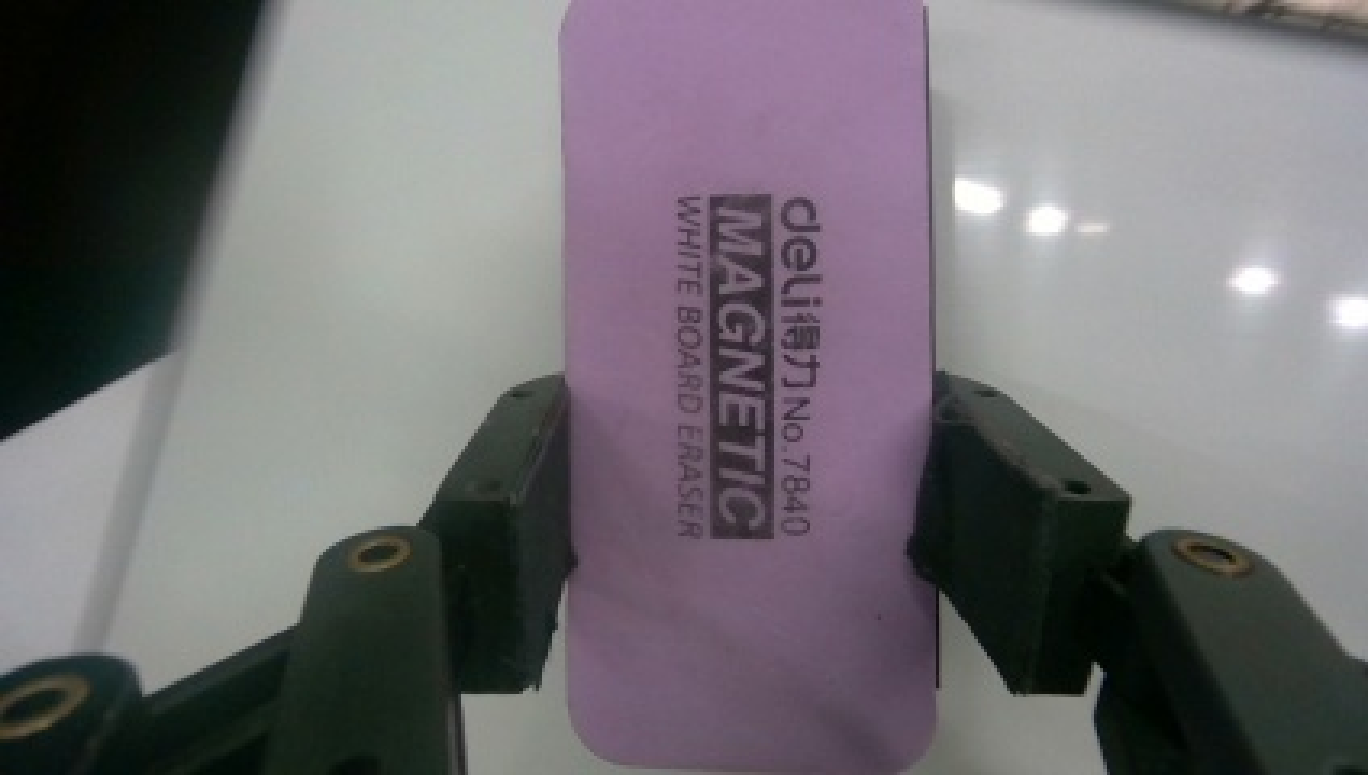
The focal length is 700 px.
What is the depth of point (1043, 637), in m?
0.070
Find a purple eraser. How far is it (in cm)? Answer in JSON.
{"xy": [753, 640], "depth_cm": 9.4}
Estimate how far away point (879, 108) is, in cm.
8.8
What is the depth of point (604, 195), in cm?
9.3
